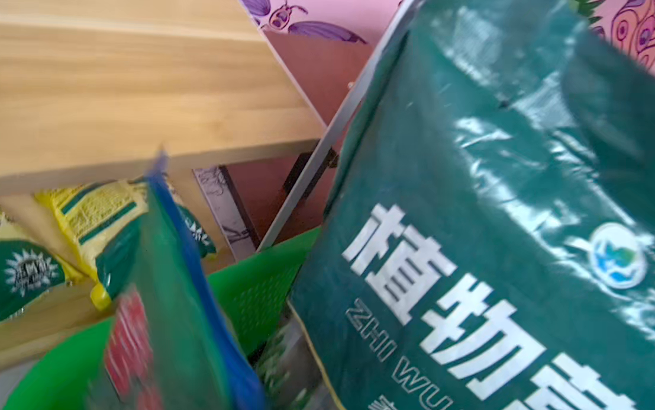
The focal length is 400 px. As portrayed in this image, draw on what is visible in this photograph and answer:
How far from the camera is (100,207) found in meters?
0.30

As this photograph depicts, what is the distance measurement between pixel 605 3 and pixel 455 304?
0.68 metres

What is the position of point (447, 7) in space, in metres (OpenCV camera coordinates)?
(0.035, -0.055, 0.123)

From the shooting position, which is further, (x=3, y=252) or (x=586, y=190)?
(x=3, y=252)

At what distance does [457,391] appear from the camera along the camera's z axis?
0.15 meters

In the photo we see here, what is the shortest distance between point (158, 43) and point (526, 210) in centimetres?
20.3

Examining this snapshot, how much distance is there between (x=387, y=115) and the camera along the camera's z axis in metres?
0.14

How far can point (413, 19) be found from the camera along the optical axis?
0.13 metres

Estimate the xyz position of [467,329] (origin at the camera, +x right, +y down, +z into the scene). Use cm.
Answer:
(4.7, 4.0, 13.8)

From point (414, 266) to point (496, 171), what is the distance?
0.134 ft

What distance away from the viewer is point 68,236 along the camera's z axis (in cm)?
28.7

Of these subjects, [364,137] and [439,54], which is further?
[364,137]

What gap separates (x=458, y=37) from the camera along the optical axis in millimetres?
124

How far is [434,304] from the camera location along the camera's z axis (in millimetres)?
141

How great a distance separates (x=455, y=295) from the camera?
5.39 inches

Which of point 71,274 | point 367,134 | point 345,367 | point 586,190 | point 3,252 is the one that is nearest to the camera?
point 586,190

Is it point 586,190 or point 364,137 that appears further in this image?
point 364,137

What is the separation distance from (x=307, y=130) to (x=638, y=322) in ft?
0.57

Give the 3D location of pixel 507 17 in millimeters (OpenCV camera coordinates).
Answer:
(52, -51, 120)

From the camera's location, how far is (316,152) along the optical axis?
22.6 centimetres

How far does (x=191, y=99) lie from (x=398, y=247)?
134 mm

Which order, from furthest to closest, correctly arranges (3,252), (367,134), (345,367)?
(3,252) > (345,367) > (367,134)

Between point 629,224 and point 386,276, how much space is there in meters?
0.07
